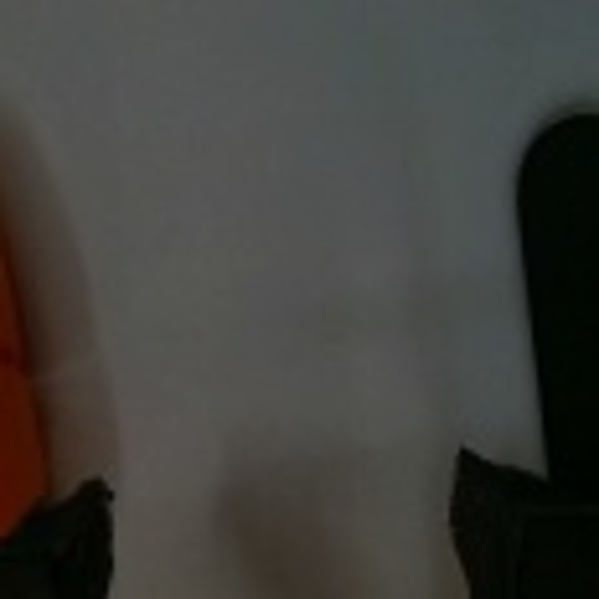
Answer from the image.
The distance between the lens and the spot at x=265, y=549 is 0.159 meters.
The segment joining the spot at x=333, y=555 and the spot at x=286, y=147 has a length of 0.059 meters.
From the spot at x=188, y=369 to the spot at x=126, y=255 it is 0.021 meters.
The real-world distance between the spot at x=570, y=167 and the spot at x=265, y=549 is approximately 0.077 meters.
